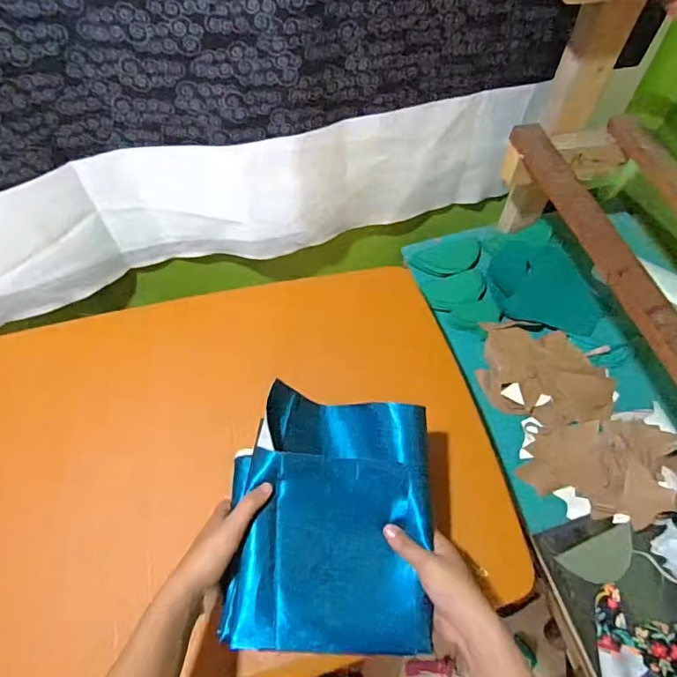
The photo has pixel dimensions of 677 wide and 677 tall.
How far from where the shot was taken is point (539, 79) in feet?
2.430

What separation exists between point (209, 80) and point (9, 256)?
39.0cm

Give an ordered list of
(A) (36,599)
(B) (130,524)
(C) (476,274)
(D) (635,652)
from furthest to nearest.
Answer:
(C) (476,274) → (B) (130,524) → (A) (36,599) → (D) (635,652)

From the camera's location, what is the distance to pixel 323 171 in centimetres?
77.2

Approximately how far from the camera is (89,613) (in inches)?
28.31

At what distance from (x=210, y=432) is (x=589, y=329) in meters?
0.631

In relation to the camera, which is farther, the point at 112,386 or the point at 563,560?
the point at 112,386

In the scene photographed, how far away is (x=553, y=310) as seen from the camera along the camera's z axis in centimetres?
82.9

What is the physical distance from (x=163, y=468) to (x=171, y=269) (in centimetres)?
34.1

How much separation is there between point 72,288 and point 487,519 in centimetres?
71.4

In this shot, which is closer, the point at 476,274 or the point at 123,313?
the point at 123,313

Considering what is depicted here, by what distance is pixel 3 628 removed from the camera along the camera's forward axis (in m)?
0.647

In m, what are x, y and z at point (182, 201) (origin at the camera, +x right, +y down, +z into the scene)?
(-0.235, -0.207, 0.769)

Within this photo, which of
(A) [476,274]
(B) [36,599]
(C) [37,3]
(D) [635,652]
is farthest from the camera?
(A) [476,274]

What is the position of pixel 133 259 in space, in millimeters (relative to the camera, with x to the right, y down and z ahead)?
(-340, -131, 847)

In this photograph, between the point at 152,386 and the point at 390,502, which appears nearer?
the point at 390,502

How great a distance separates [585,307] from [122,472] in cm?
77.7

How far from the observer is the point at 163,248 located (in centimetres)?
84.2

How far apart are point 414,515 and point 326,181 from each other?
51.8cm

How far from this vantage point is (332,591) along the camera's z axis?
0.477 meters

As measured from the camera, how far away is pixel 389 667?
1087 mm

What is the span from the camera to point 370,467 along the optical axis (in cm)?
51.5

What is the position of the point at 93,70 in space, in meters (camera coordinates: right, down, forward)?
(-0.275, -0.301, 0.572)
